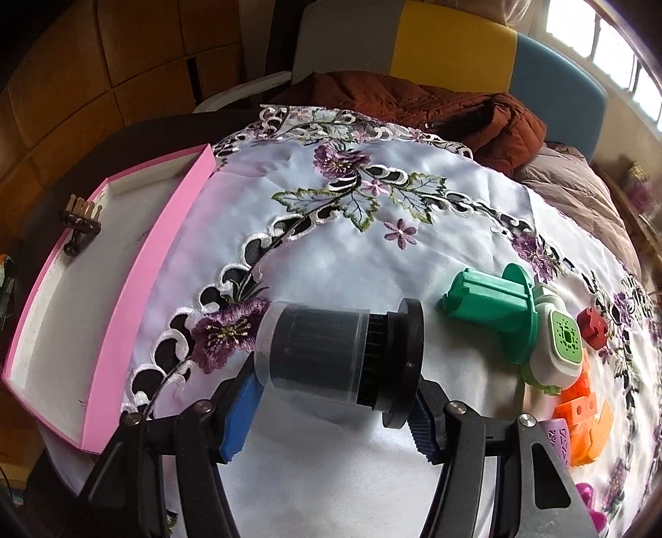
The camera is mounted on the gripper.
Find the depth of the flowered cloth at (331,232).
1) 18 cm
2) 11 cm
1)

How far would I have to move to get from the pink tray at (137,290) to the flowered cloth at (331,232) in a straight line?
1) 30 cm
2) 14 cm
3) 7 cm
2)

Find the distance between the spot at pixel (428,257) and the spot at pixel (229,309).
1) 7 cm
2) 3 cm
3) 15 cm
3)

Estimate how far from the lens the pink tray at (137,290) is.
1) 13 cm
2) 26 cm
1)

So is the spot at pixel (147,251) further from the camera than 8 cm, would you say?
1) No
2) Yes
2)

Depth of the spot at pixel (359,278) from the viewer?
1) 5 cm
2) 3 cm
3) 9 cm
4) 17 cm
4)

